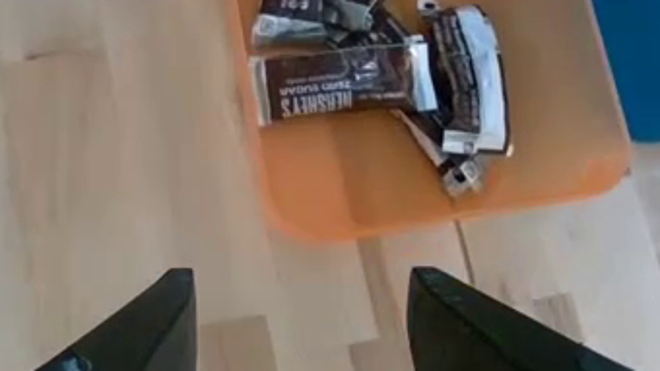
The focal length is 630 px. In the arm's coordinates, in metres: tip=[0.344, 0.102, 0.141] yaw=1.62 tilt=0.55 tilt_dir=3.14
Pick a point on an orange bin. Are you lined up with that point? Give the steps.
Orange bin: pixel (350, 185)
Going straight down, the gripper lands at: (276, 310)
Offset right in the picture ≈ 0.032 m
Offset up in the picture ≈ 0.053 m
Picture right, in the arm's axes = (cos(yaw), sin(yaw)) = (cos(1.62), sin(1.62)) = (-0.049, 0.999)
Picture up, in the arm's axes = (-sin(yaw), cos(yaw)) = (-0.999, -0.049)
Move = offset right × picture right + offset up × picture up = 0.032 × (-0.049, 0.999) + 0.053 × (-0.999, -0.049) = (-0.055, 0.029) m
New position = tip + move = (0.344, 0.102) + (-0.055, 0.029) = (0.289, 0.131) m
Distance to move = √((-0.055)² + 0.029²) = 0.062 m
Lined up (within 0.02 m)? 0.062 ≥ 0.02, so no
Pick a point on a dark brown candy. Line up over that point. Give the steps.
Dark brown candy: pixel (367, 78)
Going straight down, the gripper lands at: (276, 310)
Offset right in the picture ≈ 0.037 m
Offset up in the picture ≈ 0.091 m
Picture right, in the arm's axes = (cos(yaw), sin(yaw)) = (cos(1.62), sin(1.62)) = (-0.049, 0.999)
Picture up, in the arm's axes = (-sin(yaw), cos(yaw)) = (-0.999, -0.049)
Move = offset right × picture right + offset up × picture up = 0.037 × (-0.049, 0.999) + 0.091 × (-0.999, -0.049) = (-0.093, 0.033) m
New position = tip + move = (0.344, 0.102) + (-0.093, 0.033) = (0.251, 0.135) m
Distance to move = √((-0.093)² + 0.033²) = 0.099 m
Lined up to begin with (within 0.02 m)? 0.099 ≥ 0.02, so no
